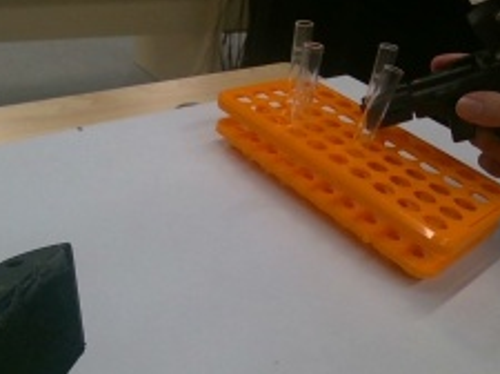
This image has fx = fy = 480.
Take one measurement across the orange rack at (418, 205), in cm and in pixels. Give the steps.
Actual span ≈ 24.1 cm
Edges: (223, 94), (477, 242)
Apparent span = √((477 − 223)² + (242 − 94)²) = 294 px
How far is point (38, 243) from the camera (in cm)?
30.7
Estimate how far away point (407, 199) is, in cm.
34.5
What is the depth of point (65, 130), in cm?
41.7
